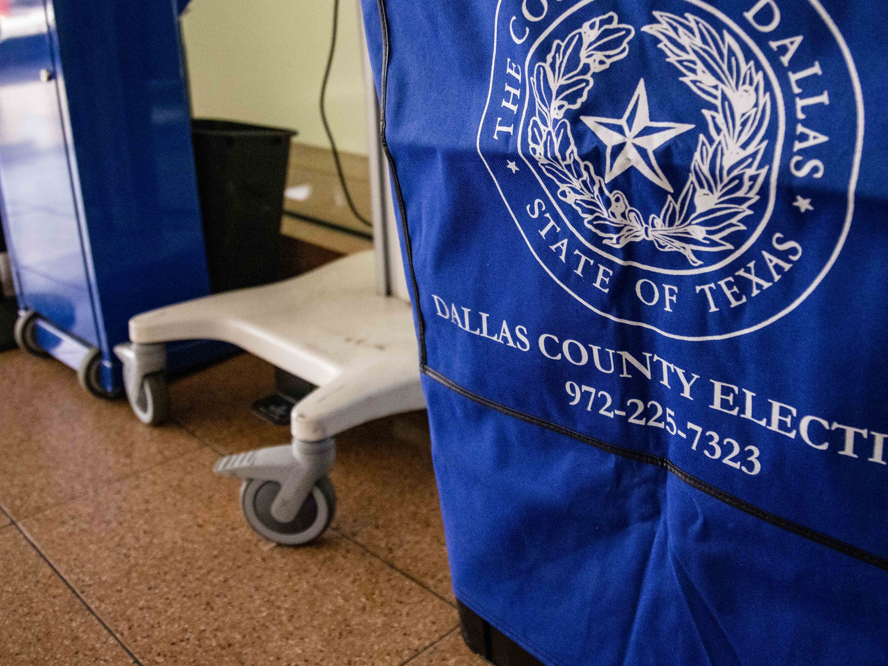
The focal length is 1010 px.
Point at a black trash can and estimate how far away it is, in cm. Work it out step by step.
Location: (240, 199)
Endpoints: (236, 121), (243, 286)
Apparent size = sqrt((243 - 236)**2 + (286 - 121)**2) = 165 px
Physical size ~ 29.0 cm
Depth = focal length * physical size / apparent size = 1010 * 29.0 / 165 = 177.5 cm
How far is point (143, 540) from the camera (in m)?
1.278
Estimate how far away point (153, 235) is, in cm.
162.8
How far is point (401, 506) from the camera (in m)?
1.363
